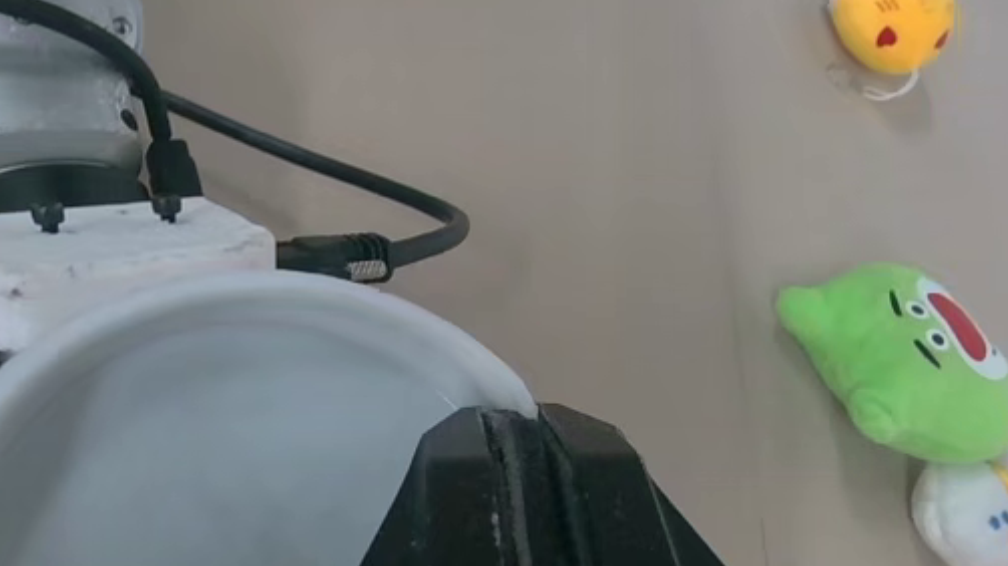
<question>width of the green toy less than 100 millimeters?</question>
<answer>yes</answer>
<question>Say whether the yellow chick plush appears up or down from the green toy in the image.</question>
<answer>up</answer>
